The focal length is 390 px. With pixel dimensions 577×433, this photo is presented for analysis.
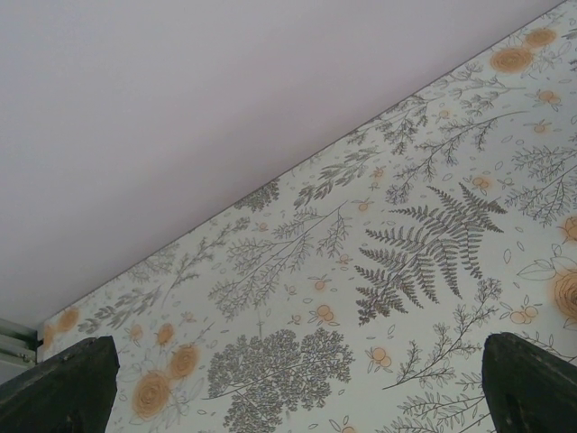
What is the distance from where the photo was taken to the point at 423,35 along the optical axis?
0.404 meters

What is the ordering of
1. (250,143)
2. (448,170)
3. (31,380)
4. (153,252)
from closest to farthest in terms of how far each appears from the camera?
(31,380) < (448,170) < (250,143) < (153,252)

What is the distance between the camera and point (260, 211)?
0.427 m

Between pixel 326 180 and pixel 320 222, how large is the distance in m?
0.051

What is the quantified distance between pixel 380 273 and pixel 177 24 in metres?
0.266

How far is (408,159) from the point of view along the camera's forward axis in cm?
39.2

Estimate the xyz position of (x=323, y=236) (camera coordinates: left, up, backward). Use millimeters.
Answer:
(-34, -20, -381)

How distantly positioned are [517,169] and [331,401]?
0.255m

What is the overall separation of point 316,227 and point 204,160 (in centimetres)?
13.8

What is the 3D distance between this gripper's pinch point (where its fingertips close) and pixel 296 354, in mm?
247

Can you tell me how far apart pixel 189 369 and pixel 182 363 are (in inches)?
0.43

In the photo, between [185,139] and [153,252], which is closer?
[185,139]

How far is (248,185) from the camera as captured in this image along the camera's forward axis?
1.481 feet

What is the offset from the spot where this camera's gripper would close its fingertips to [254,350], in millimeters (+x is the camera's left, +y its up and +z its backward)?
(32, -84, -249)

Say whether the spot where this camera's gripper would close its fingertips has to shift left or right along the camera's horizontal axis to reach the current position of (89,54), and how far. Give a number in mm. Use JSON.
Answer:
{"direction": "left", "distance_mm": 159}

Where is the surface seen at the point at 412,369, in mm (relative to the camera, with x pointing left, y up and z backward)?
(-93, -114, -290)

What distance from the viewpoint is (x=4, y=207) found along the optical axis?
362mm

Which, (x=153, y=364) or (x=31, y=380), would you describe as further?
(x=153, y=364)

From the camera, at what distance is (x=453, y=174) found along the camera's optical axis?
0.364 metres

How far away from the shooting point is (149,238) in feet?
1.481

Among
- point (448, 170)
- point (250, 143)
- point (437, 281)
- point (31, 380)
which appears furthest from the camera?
point (250, 143)

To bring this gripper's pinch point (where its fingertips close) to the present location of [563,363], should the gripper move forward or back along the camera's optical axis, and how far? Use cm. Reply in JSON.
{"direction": "back", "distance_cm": 2.3}

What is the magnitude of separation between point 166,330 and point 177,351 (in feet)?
0.090

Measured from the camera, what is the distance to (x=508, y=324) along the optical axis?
282 mm

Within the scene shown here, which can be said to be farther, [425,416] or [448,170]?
[448,170]

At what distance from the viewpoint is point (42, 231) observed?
394 millimetres

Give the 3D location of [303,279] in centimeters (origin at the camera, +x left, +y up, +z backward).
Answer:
(-1.4, -5.8, -36.4)
